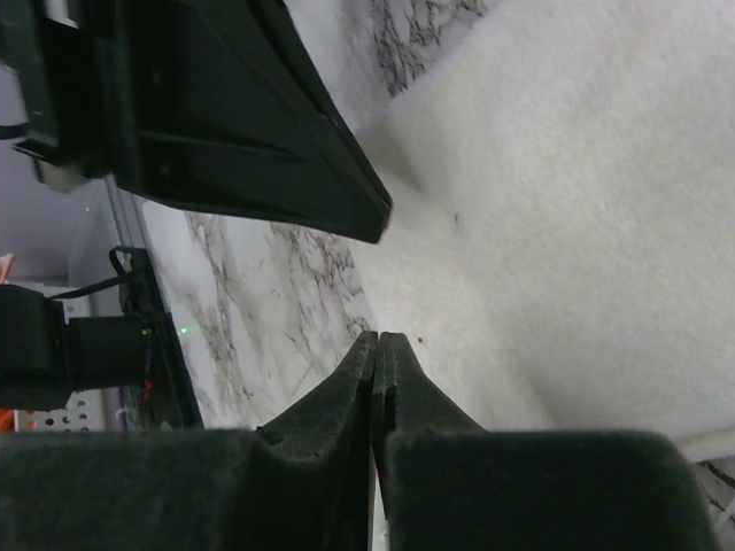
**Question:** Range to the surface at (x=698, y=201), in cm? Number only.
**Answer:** 13.6

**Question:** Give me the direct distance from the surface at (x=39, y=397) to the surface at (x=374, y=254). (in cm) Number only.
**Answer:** 31.0

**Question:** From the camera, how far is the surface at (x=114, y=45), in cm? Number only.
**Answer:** 13.7

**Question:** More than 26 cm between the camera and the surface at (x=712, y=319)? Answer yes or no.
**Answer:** No.

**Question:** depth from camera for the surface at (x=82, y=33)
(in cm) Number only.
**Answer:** 13.7

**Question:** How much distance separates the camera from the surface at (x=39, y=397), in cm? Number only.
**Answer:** 39.2

